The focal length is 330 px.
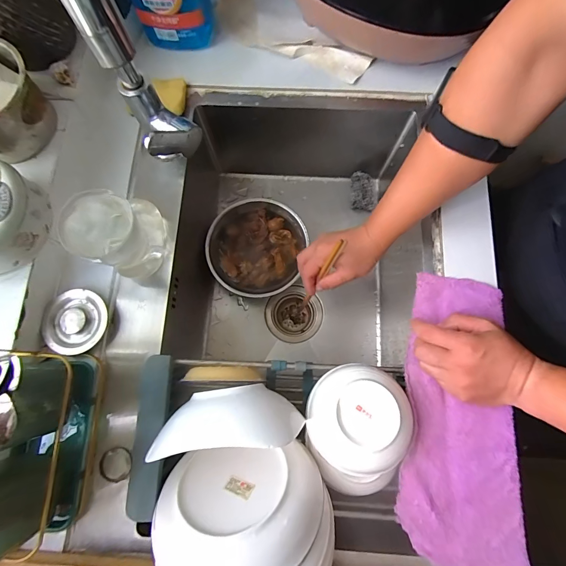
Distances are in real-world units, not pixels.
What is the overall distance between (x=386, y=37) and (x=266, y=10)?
0.224 meters

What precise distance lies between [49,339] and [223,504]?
0.293 m

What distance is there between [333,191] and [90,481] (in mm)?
623

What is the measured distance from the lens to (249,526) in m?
0.334

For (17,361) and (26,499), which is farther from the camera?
(26,499)

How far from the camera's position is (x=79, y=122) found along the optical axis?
47.4 cm

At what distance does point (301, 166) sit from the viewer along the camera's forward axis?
0.666 m

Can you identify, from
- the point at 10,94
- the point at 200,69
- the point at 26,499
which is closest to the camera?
the point at 26,499

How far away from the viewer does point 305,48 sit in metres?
0.528

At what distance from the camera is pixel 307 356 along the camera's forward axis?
615 mm

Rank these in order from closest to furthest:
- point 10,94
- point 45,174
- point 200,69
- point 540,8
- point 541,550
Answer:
point 540,8
point 10,94
point 45,174
point 200,69
point 541,550

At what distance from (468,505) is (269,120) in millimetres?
607

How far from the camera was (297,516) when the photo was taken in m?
0.349

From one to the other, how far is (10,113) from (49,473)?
1.333 feet

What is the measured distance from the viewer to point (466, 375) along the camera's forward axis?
37.1cm

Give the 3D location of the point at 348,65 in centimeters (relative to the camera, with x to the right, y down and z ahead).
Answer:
(10.4, -34.8, 52.9)

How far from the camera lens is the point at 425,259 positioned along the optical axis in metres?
0.460

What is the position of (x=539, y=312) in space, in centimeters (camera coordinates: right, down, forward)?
(35.9, 4.1, 46.3)

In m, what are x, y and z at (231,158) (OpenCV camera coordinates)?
(-0.101, -0.243, 0.646)

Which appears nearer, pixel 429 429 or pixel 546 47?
pixel 546 47

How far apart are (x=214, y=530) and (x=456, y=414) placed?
11.94 inches

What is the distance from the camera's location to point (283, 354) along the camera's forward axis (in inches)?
24.33

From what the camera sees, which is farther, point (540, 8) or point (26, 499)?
point (26, 499)
